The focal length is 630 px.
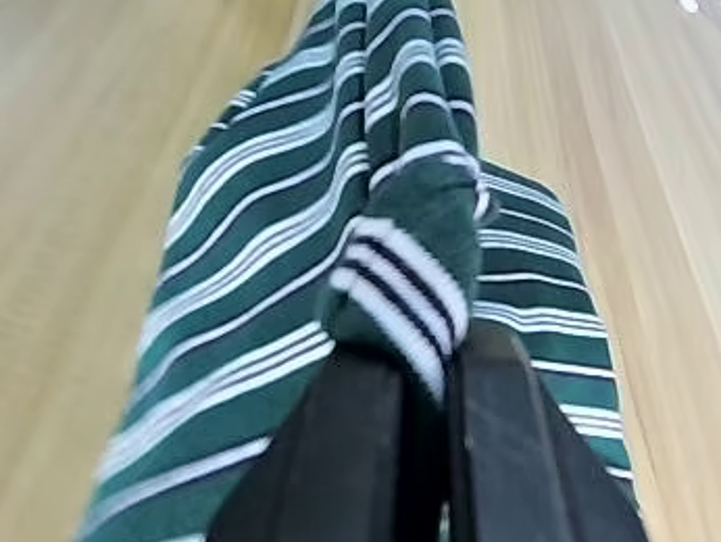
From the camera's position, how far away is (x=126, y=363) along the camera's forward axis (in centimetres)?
16.9

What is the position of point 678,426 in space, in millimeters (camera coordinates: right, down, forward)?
(151, 74, 296)

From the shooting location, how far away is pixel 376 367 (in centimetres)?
7.0

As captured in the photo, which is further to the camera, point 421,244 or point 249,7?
point 249,7

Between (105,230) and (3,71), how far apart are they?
0.224ft

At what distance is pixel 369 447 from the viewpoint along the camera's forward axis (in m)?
0.064

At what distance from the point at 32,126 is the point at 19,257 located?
0.170ft

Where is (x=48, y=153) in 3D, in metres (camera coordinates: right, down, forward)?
(-0.096, -0.036, 0.198)

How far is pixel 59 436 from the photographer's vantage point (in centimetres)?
15.1

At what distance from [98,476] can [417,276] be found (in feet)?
0.368

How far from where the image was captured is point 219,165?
0.205m

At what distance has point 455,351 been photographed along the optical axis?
0.073 m

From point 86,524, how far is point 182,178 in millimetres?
115

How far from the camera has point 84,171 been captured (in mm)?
201

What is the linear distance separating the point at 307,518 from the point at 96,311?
0.133 m

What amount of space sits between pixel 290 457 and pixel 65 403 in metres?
0.114

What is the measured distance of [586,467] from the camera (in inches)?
2.52

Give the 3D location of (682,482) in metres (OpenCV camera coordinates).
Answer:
(0.142, 0.094, 0.276)

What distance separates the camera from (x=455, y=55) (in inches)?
5.43
